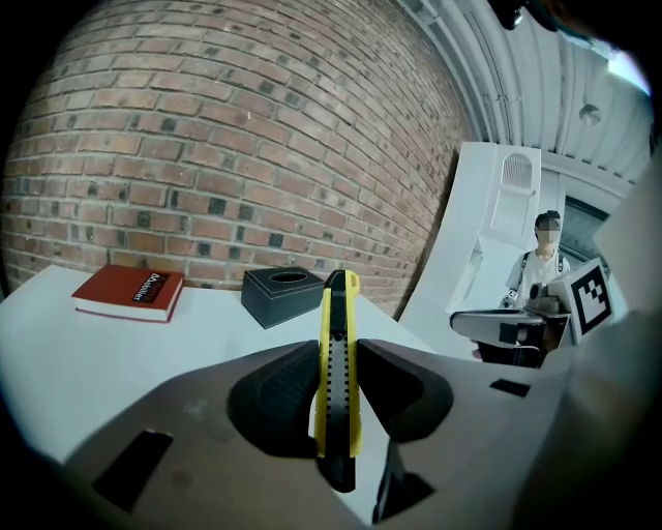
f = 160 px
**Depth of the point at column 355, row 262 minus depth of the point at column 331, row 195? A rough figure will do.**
17 cm.

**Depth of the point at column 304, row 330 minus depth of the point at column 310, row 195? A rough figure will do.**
-9 cm.

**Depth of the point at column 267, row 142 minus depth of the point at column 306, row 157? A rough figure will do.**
-7 cm.

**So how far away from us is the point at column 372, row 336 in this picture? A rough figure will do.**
42 cm.

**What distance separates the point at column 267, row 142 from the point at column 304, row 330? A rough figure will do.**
49 cm.

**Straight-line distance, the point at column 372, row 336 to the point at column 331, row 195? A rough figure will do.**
45 cm.

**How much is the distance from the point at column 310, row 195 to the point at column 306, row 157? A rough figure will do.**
11 cm.

